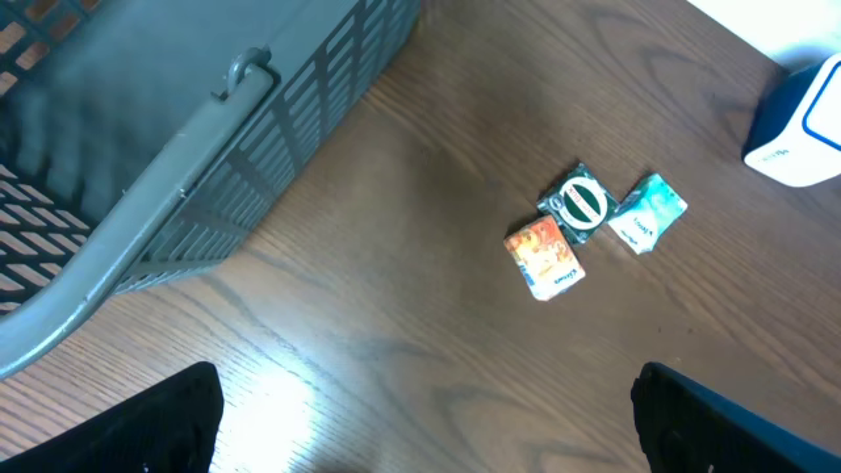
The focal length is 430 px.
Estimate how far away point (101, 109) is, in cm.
40.8
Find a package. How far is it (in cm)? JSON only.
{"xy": [539, 247], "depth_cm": 42.9}
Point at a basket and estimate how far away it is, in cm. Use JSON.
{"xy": [141, 188], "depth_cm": 17.1}
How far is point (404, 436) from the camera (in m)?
0.418
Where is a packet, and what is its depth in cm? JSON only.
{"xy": [652, 208], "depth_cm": 45.1}
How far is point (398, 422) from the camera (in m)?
0.419
